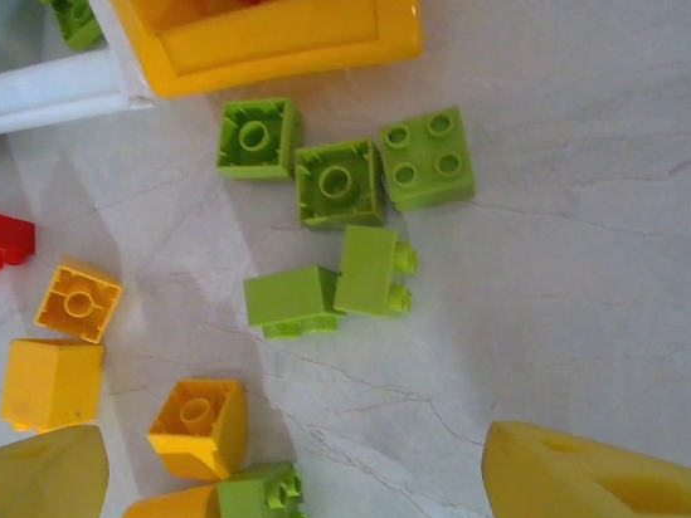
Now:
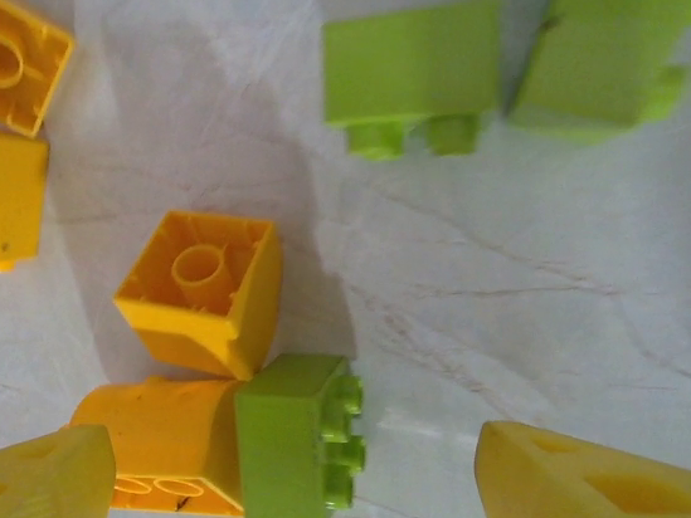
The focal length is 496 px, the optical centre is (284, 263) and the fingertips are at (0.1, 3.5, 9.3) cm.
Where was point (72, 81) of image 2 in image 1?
[119, 308]
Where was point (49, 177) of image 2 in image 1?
[105, 367]
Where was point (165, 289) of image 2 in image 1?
[176, 426]
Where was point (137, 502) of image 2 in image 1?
out of view
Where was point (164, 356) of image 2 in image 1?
[177, 471]
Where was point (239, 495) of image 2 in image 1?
out of view
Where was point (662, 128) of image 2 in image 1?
[430, 306]
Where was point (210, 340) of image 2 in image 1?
[202, 453]
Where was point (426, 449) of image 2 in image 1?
out of view
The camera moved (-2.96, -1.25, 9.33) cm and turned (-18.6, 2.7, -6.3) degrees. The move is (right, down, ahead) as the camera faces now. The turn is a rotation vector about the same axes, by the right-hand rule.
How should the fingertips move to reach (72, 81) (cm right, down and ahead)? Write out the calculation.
Same point in image 1: (119, 308)
Lens distortion: too large to triangulate
Estimated depth: about 15.1 cm
Right of the camera = (x - centre x) * depth / focal length = (72 - 284) * 15.1 / 496 = -6.5 cm
Down from the camera = (y - centre y) * depth / focal length = (81 - 263) * 15.1 / 496 = -5.5 cm
From the fingertips = (right, down, depth) - fingertips = (-6.5, -5.5, 15.1) - (0.1, 3.5, 9.3) = (-6.6, -9.0, 5.8) cm
Between the fingers? no
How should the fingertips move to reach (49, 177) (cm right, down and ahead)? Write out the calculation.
Same point in image 1: (105, 367)
Lens distortion: small
Without the rotation = (105, 367) rotated by (18.6, -2.7, 6.3) degrees = (78, 183)
Disparity in x = 78 - 49 = 29 px
Pixels from centre = 78 - 284 = -206 px
Depth = (focal length * move right - pixels from centre * move ahead) / disparity = (496 * (-2.96) - (-206) * 9.33) / 29 = (-1468.16 - (-1921.98)) / 29 = 453.82 / 29 = 15.6 cm
Right of the camera = (x - centre x) * depth / focal length = (49 - 284) * 15.6 / 496 = -7.4 cm
Down from the camera = (y - centre y) * depth / focal length = (177 - 263) * 15.6 / 496 = -2.7 cm
From the fingertips = (right, down, depth) - fingertips = (-7.4, -2.7, 15.6) - (0.1, 3.5, 9.3) = (-7.5, -6.2, 6.3) cm
Between the fingers? no
